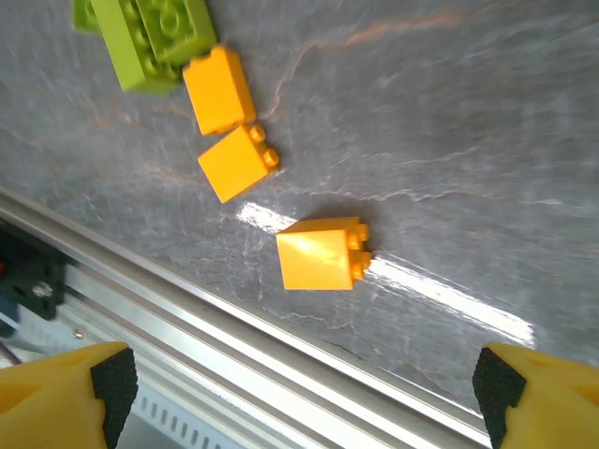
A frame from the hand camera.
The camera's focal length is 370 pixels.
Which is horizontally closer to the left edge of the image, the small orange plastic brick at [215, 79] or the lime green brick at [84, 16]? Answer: The lime green brick.
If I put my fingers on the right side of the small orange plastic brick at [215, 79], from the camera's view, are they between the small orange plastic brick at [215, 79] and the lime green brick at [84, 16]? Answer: No.
